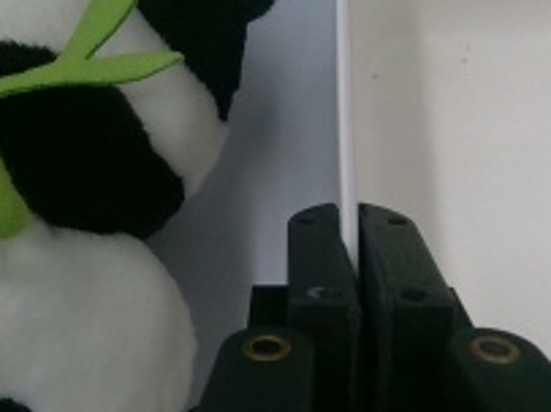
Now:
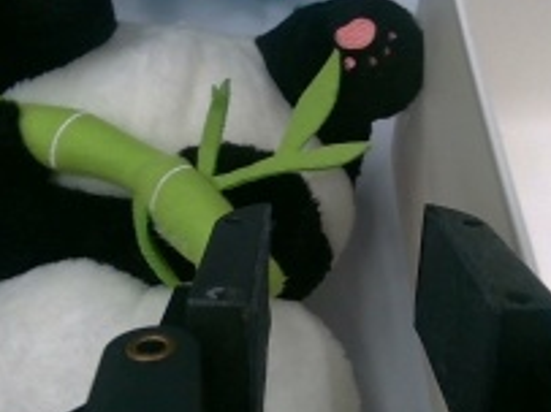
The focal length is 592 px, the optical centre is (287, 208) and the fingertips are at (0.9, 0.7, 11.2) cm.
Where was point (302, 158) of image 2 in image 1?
[87, 67]
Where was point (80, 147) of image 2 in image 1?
out of view
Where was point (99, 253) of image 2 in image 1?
out of view
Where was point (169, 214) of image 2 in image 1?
out of view
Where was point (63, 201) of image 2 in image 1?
out of view
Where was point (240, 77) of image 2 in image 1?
out of view
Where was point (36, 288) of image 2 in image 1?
out of view
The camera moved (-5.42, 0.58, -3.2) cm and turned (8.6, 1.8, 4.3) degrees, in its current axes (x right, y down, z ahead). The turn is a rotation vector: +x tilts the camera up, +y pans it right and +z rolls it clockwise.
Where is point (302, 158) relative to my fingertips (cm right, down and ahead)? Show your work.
In image 1: (87, 67)
Lens distortion: small
Without the rotation = (87, 67) rotated by (-8.6, -1.8, -4.3) degrees = (64, 173)
Shift in x = 64 - 302 = -238 px
Pixels from centre = 64 - 287 = -223 px
Depth = (focal length · move right - pixels from centre · move ahead) / shift = (592 · (-5.42) - (-223) · (-3.2)) / (-238) = (-3208.64 - 713.6) / (-238) = -3922.24 / (-238) = 16.5 cm
Right of the camera = (x - centre x) · depth / focal length = (302 - 287) · 16.5 / 592 = 0.4 cm
Down from the camera = (y - centre y) · depth / focal length = (158 - 208) · 16.5 / 592 = -1.4 cm
Offset = (right, down, depth) - fingertips = (0.4, -1.4, 16.5) - (0.9, 0.7, 11.2) = (-0.5, -2.1, 5.3) cm
Would closing now pinch that exact spot? no
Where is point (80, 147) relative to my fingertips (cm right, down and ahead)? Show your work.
In image 1: out of view, so can't triangulate
Estimated depth ≈ 16.7 cm
Right of the camera = (x - centre x) · depth / focal length = (80 - 287) · 16.7 / 592 = -5.8 cm
Down from the camera = (y - centre y) · depth / focal length = (147 - 208) · 16.7 / 592 = -1.7 cm
Offset = (right, down, depth) - fingertips = (-5.8, -1.7, 16.7) - (0.9, 0.7, 11.2) = (-6.7, -2.4, 5.5) cm
Would closing now pinch that exact spot? no
